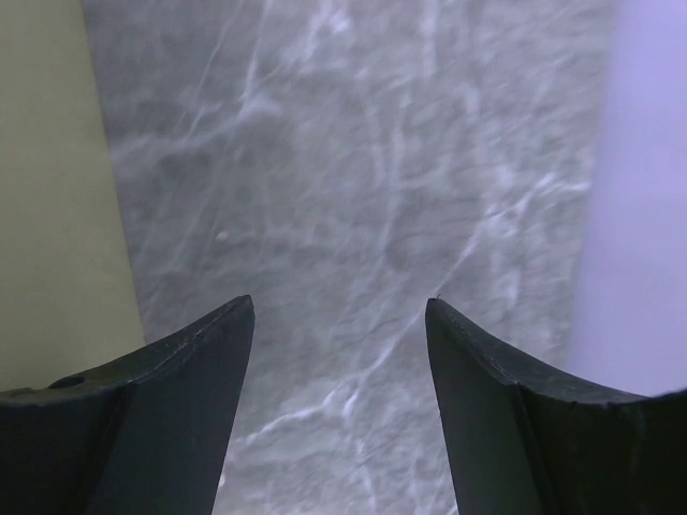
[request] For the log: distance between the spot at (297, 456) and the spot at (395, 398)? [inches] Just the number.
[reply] 3.0
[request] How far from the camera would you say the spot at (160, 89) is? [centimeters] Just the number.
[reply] 22.2
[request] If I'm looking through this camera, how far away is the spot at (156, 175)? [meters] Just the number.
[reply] 0.227
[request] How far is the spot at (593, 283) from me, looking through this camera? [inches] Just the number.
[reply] 13.1
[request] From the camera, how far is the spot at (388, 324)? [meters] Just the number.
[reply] 0.282
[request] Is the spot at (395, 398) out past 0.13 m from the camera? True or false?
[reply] True.
